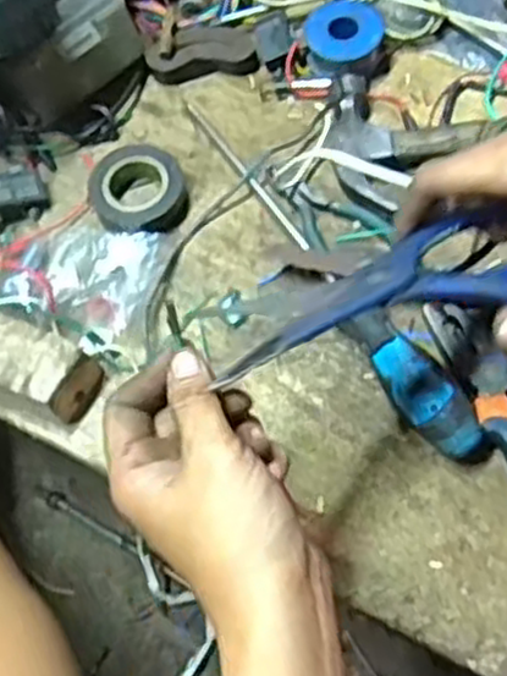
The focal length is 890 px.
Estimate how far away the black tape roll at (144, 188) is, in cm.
58.0
